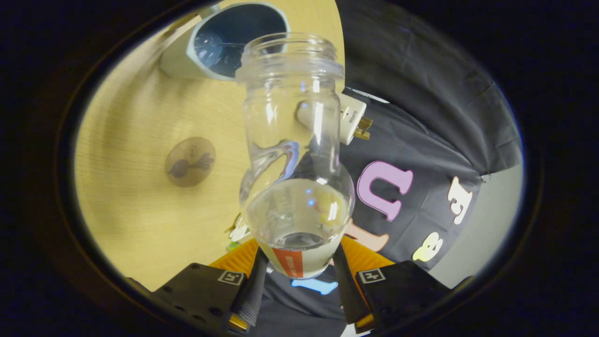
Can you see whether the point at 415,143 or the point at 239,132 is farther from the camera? the point at 415,143
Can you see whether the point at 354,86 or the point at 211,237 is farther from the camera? the point at 354,86
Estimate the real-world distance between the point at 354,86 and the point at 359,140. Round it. 44 centimeters
